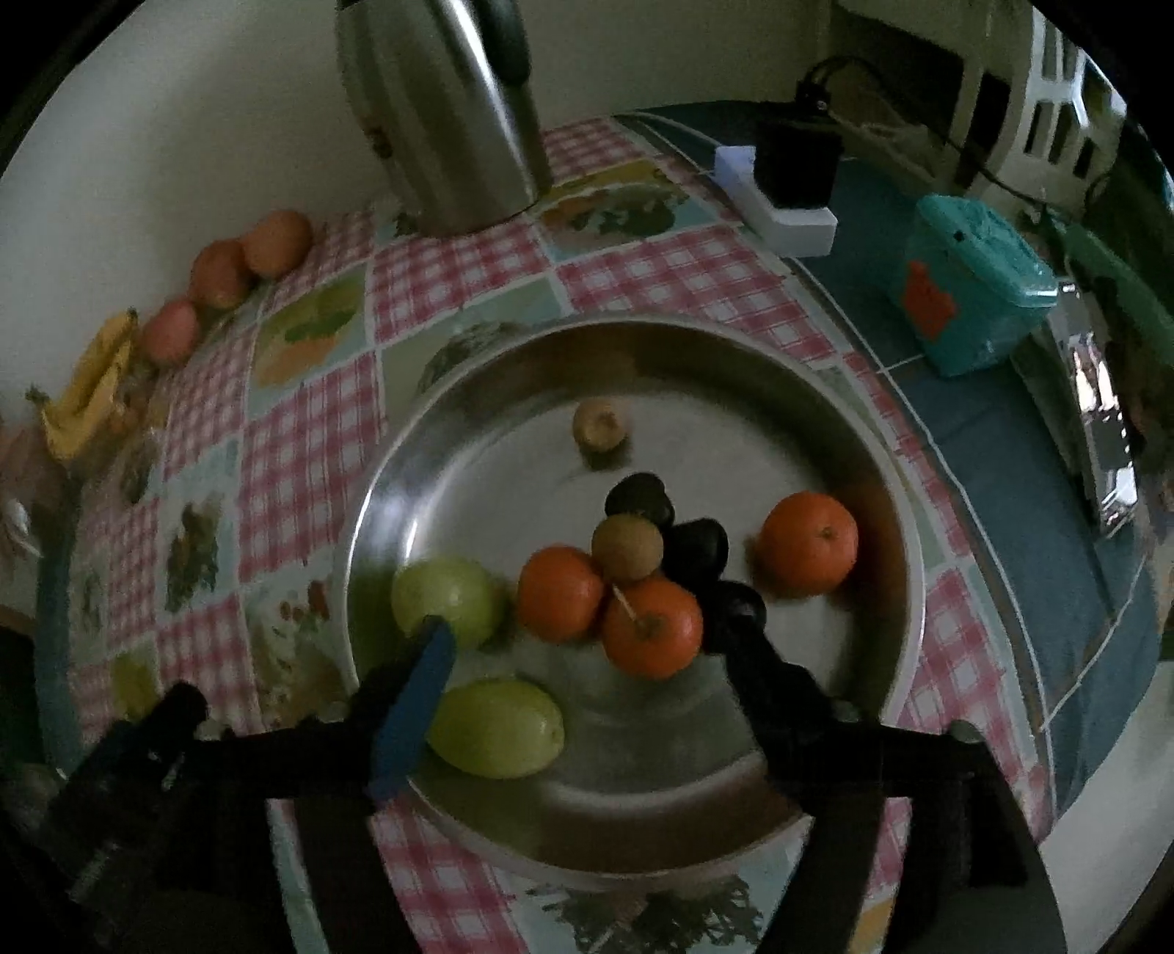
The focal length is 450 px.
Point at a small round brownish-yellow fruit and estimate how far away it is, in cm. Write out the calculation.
Location: (625, 544)
Edges: (595, 563), (658, 531)
Apparent size = √((658 - 595)² + (563 - 531)²) = 71 px
Actual size ≈ 2.5 cm
Distance from the camera = focal length · actual size / apparent size = 450 · 2.5 / 71 = 15.8 cm
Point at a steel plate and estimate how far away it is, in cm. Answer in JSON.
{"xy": [654, 793], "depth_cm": 14.7}
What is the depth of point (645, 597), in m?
0.15
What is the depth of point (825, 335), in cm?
21.0
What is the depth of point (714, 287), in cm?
23.0
